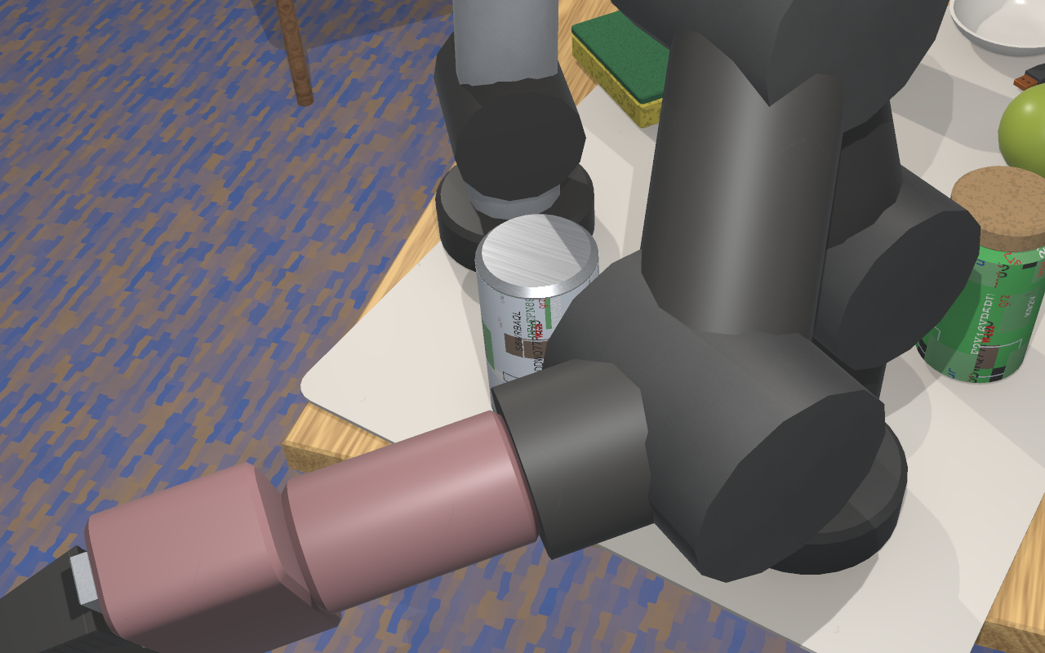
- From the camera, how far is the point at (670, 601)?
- 147.4 centimeters
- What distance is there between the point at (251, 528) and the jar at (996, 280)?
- 46.7 centimeters
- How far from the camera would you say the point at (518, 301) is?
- 67.1 centimeters
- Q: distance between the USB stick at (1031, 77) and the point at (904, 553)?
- 44.7 centimeters
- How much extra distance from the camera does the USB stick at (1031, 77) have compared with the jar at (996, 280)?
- 26.1 centimeters
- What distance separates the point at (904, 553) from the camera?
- 68.4 centimeters
